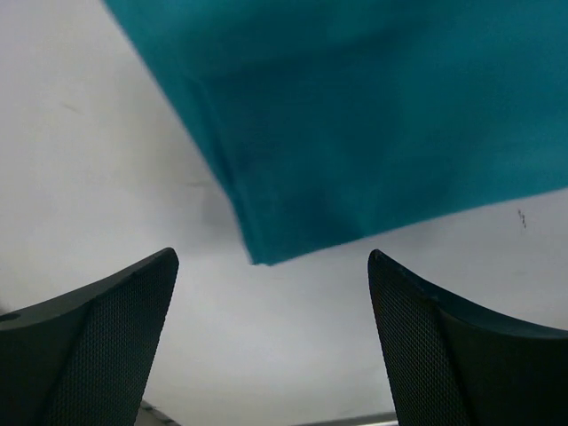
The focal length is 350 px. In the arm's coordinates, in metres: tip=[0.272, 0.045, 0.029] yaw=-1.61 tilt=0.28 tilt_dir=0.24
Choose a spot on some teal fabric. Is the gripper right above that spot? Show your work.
Teal fabric: at (348, 120)
Going straight down, the gripper lands at: (274, 224)
Gap right in the picture ~ 0.029 m
Gap up in the picture ~ 0.053 m
Picture right, in the arm's axes = (cos(yaw), sin(yaw)) = (cos(-1.61), sin(-1.61)) = (-0.039, -0.999)
Picture up, in the arm's axes = (-sin(yaw), cos(yaw)) = (0.999, -0.039)
Move = gap right * picture right + gap up * picture up = 0.029 * (-0.039, -0.999) + 0.053 * (0.999, -0.039) = (0.052, -0.031) m
Target = tip + move = (0.272, 0.045) + (0.052, -0.031) = (0.324, 0.014) m
Distance to move = sqrt(0.052**2 + (-0.031)**2) = 0.061 m
Lined up (within 0.02 m)? 0.061 >= 0.02, so no
